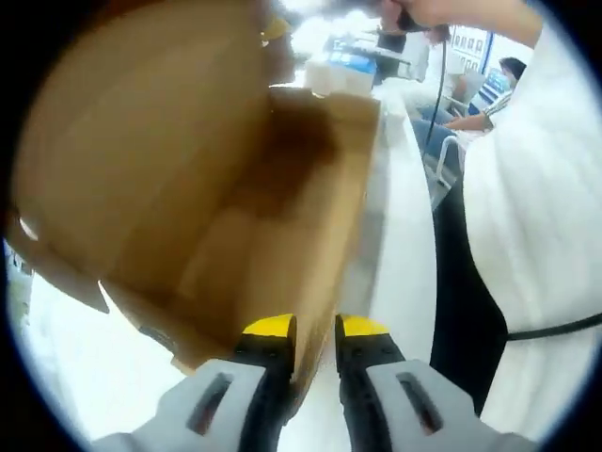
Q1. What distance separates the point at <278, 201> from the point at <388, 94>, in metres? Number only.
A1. 0.497

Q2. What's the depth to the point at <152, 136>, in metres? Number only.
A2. 0.113

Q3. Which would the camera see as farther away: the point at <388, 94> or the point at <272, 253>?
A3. point at <388, 94>

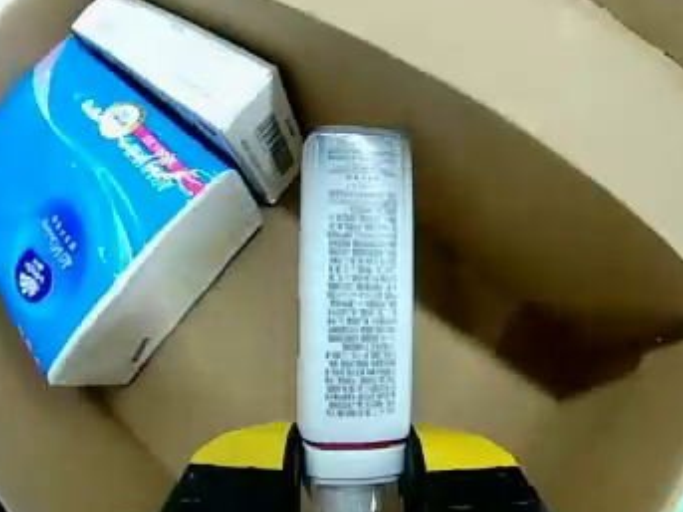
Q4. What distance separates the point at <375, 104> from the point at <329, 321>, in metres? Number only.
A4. 0.061

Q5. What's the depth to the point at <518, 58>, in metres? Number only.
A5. 0.102

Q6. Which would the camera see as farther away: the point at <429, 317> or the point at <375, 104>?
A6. point at <429, 317>

